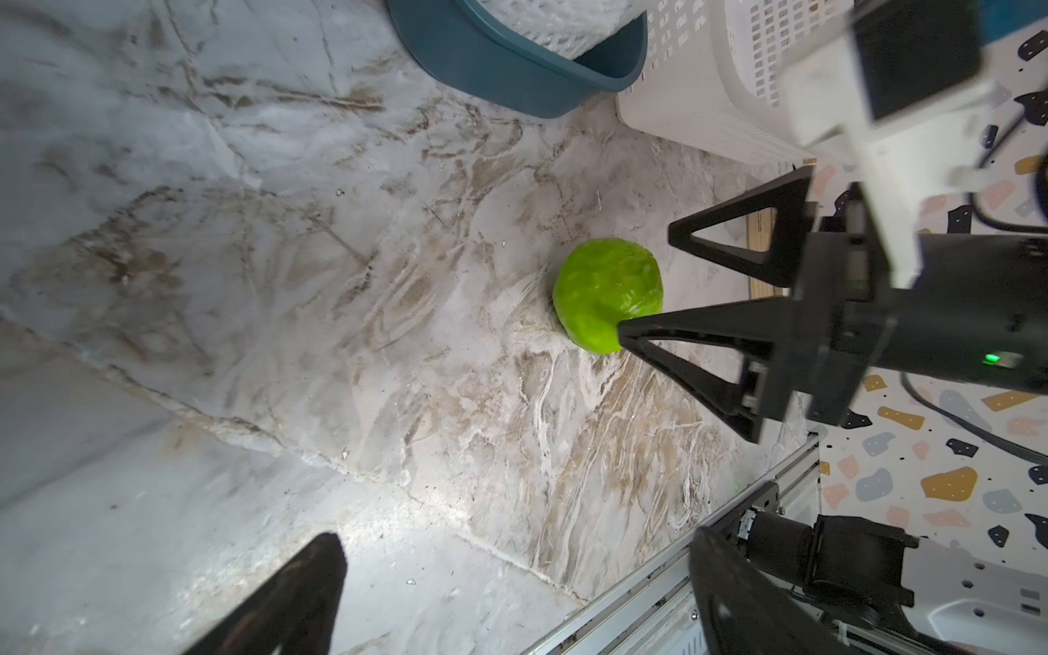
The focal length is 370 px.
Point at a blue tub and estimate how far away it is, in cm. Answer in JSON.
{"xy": [460, 44], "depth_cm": 18.4}
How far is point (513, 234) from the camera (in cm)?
25.2
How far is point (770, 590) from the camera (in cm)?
7.1
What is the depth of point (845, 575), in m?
0.346
